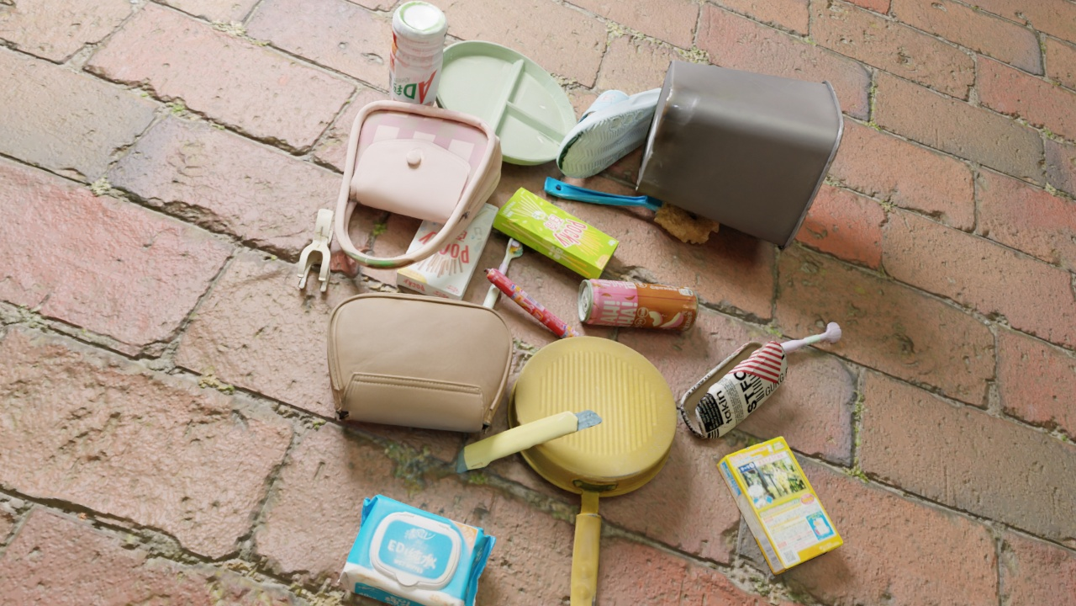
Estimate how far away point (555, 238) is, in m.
1.013
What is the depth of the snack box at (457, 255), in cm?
99.4
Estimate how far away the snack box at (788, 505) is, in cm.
90.0
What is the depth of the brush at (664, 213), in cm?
109.5
